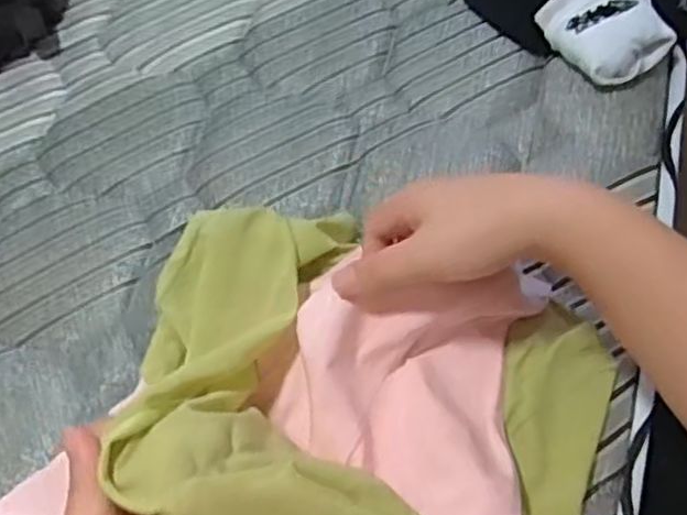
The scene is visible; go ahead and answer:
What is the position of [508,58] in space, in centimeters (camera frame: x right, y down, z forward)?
(13.1, -15.7, 59.6)

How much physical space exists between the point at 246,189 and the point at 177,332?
0.131 m

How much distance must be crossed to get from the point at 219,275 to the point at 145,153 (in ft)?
0.506

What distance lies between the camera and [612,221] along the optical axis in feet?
1.196

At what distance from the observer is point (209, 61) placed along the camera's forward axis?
64.5 cm

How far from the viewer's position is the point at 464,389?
46.5 cm

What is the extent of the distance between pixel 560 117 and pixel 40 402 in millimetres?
414

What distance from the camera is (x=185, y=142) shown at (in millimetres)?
604

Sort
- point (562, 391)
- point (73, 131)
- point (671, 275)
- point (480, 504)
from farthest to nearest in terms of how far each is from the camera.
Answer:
point (73, 131)
point (562, 391)
point (480, 504)
point (671, 275)

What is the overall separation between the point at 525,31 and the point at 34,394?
441 millimetres

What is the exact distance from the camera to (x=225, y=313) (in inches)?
19.26

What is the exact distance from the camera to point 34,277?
566 mm

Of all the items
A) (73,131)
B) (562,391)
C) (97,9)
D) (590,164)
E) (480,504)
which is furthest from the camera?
(97,9)

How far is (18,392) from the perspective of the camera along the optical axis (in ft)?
1.713

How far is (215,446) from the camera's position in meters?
0.373

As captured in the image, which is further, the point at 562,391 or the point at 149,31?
the point at 149,31

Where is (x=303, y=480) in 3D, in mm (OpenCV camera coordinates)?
(-18, 107, 368)

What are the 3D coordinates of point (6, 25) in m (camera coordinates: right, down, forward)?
(-0.265, -0.184, 0.653)

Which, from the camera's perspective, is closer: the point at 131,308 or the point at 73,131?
the point at 131,308

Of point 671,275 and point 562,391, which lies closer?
point 671,275

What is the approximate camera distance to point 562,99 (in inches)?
22.62

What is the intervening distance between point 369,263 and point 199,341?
0.393 feet

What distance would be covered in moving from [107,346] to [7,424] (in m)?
0.075
